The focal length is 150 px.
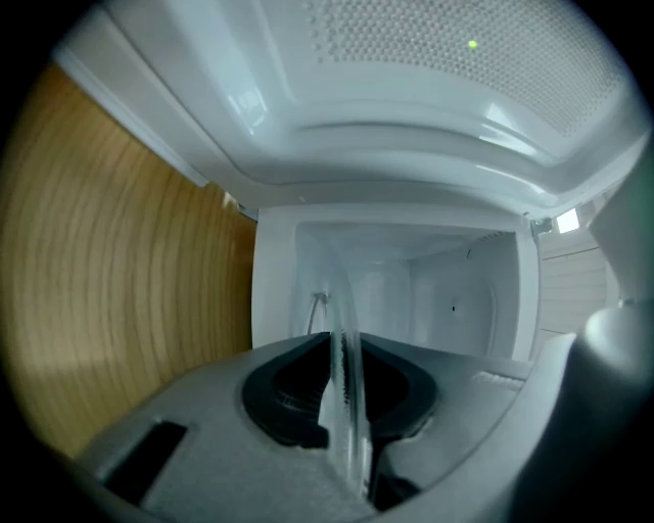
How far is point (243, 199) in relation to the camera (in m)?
0.073

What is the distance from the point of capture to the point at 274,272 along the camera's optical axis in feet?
0.273

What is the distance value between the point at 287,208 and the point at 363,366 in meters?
0.103

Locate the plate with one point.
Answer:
(342,327)

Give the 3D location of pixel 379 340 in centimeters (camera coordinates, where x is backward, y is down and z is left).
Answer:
(-8.8, 5.0, -3.2)

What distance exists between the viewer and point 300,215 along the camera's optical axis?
0.268ft

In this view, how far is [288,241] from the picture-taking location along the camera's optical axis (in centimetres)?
8.3

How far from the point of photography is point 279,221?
0.083 m

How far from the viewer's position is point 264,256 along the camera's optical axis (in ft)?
0.275

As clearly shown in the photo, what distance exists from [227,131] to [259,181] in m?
0.026

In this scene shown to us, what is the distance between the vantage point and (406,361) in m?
0.062

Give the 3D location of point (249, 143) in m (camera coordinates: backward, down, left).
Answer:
(-0.040, -0.039, 0.026)

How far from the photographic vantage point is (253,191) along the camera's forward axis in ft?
0.218

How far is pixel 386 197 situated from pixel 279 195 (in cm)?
5.2
